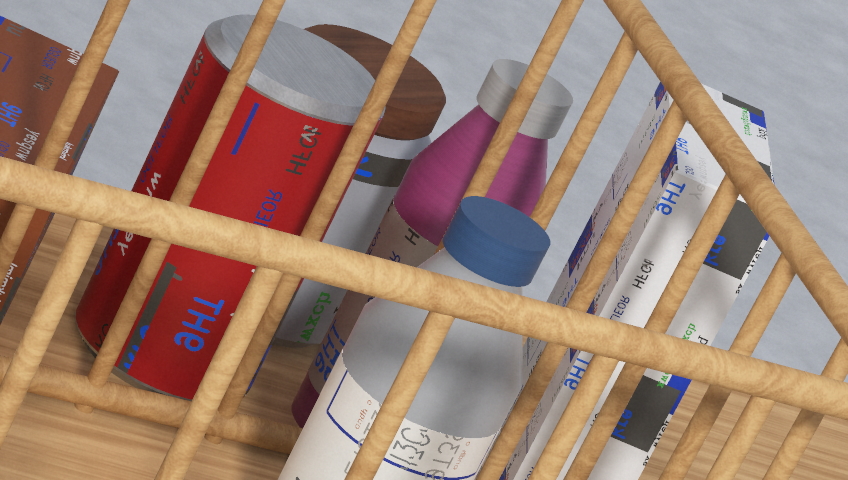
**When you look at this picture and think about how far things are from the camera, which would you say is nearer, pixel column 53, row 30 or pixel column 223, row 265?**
pixel column 223, row 265

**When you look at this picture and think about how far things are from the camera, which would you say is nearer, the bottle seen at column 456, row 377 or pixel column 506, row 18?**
bottle seen at column 456, row 377

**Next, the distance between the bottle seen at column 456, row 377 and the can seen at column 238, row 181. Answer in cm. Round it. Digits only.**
15

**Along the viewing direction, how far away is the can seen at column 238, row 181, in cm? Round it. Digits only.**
124

